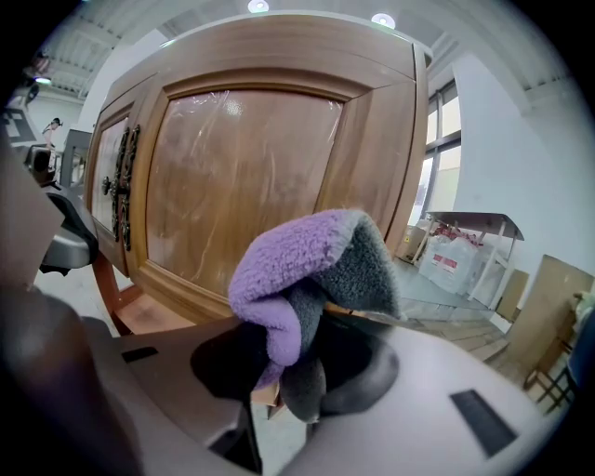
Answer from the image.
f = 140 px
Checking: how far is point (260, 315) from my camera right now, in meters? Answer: ~0.067 meters.
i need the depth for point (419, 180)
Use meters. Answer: ~0.074 meters.
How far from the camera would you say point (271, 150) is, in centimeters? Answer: ~8.3 centimeters.
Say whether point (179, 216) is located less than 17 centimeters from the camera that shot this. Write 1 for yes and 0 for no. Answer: 1
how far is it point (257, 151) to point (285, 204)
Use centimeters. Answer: ~4.3 centimeters.
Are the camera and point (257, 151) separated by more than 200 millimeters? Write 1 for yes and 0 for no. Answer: 0
